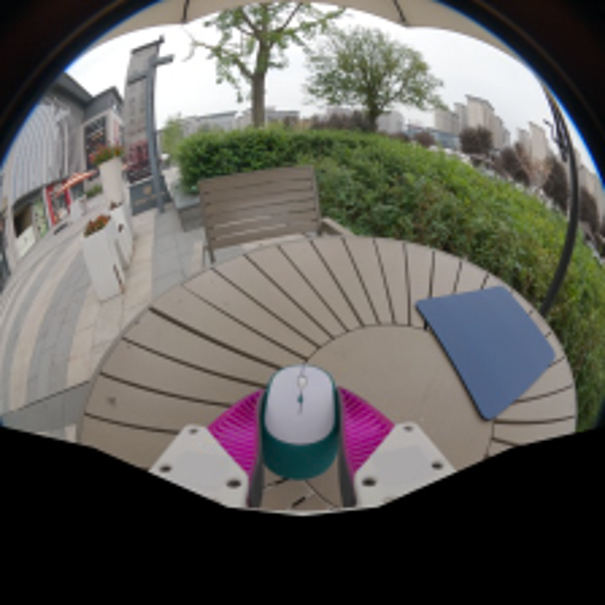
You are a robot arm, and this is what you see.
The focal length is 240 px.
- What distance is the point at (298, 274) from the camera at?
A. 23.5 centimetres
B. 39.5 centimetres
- B
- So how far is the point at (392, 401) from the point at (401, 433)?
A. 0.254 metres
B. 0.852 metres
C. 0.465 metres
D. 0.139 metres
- D
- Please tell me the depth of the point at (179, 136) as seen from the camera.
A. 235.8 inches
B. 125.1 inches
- B
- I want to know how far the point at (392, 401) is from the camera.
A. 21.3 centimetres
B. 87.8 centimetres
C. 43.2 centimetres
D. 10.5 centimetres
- A
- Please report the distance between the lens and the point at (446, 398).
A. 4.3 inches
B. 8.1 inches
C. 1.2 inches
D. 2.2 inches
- B
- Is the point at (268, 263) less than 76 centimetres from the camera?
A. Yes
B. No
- A
